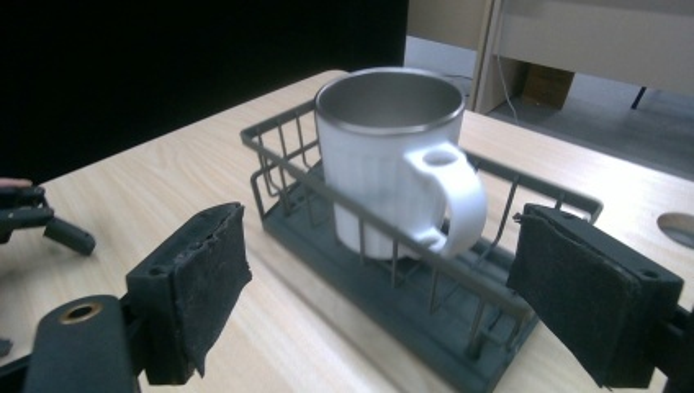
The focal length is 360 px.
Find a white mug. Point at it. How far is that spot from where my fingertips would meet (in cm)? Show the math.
Where the fingertips would meet: pixel (374, 217), depth ≈ 11.2 cm
White mug: pixel (393, 184), depth ≈ 19.2 cm
Forward = object depth - fingertip depth = 19.2 - 11.2 = 8.0 cm
Right of the fingertips ≈ 1.7 cm
Down from the fingertips ≈ -1.3 cm
Distance = √(forward² + right² + down²) = √(8.0² + 1.7² + (-1.3)²) = 8.3 cm
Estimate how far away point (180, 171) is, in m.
0.424
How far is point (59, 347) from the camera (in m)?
0.051
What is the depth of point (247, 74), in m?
1.115
